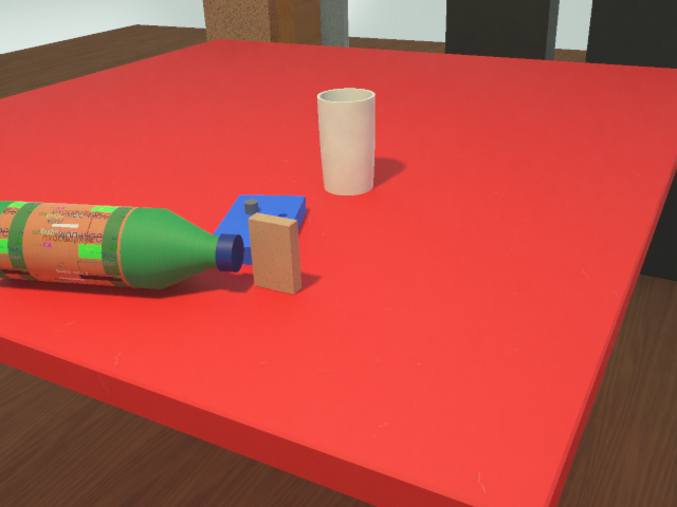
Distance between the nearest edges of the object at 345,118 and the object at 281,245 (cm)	19 cm
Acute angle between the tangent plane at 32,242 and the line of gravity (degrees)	26°
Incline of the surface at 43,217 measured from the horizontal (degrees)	25°
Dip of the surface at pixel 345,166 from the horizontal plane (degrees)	88°
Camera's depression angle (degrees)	26°
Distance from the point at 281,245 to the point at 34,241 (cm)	20 cm
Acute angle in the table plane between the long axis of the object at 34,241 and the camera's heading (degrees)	78°
